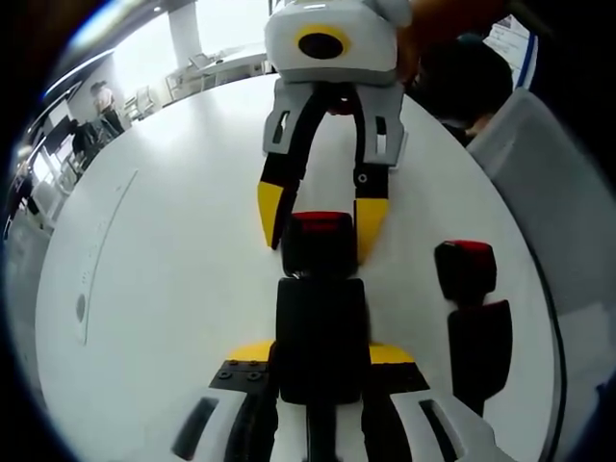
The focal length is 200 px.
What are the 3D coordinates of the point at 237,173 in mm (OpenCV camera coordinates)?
(-88, -79, 204)

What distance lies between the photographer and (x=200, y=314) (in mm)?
133

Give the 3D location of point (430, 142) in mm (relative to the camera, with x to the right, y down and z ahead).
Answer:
(172, -154, 245)

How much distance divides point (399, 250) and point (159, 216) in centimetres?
25.1

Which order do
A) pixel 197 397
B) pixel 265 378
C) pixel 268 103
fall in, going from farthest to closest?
1. pixel 268 103
2. pixel 265 378
3. pixel 197 397

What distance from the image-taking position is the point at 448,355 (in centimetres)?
11.7

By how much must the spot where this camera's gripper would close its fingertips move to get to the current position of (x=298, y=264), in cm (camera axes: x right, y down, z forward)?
(-1.5, -4.6, 1.6)

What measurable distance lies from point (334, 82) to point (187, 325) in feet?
0.686

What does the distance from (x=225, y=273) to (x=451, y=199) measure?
24.1 cm

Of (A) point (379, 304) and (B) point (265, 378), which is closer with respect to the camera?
(B) point (265, 378)

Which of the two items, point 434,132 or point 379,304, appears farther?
point 434,132

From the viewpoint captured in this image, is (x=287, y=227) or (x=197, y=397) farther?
(x=287, y=227)

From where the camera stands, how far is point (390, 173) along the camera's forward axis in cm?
20.4

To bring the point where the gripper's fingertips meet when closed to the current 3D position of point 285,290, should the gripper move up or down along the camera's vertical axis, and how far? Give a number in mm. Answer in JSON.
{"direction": "up", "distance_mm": 32}

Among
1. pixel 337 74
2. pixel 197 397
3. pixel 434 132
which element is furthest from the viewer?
pixel 434 132

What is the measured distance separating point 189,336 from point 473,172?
38.4cm

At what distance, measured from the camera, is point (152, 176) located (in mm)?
215

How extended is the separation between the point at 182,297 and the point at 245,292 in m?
0.059

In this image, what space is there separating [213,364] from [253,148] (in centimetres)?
23.5

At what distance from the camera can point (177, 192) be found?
19.4 centimetres

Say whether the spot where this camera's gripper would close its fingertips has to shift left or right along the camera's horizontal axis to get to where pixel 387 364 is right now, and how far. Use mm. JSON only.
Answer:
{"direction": "right", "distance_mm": 29}

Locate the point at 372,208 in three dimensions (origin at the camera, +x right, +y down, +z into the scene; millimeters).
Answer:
(37, -24, 130)

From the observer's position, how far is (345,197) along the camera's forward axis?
186 millimetres

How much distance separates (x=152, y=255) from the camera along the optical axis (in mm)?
156

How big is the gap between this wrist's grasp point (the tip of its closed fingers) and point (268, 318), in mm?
43

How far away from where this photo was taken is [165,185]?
0.203 metres

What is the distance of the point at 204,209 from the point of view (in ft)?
0.594
